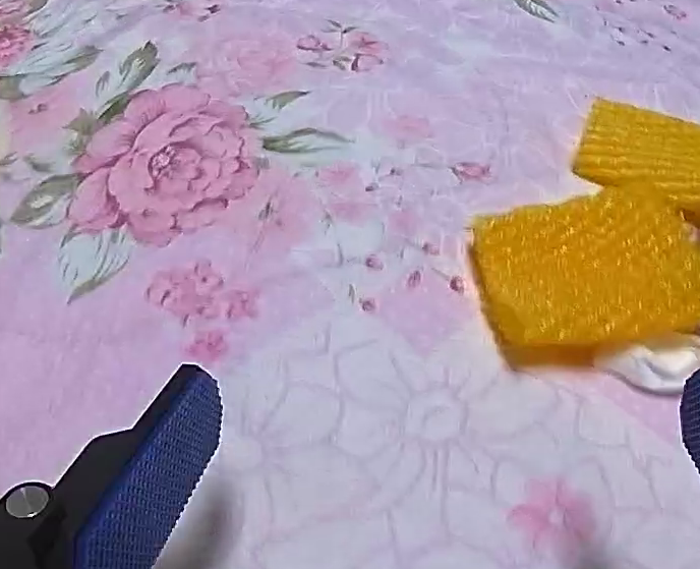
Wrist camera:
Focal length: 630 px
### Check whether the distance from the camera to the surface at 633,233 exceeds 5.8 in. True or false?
True

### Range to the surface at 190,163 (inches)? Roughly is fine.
About 9 in from the camera.

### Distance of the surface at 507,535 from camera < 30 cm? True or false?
True

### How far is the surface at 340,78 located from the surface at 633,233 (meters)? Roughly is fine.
They're about 0.14 m apart.

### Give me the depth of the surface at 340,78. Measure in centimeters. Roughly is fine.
Roughly 27 cm from the viewpoint.

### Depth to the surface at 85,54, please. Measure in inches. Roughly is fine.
Looks like 10 in.

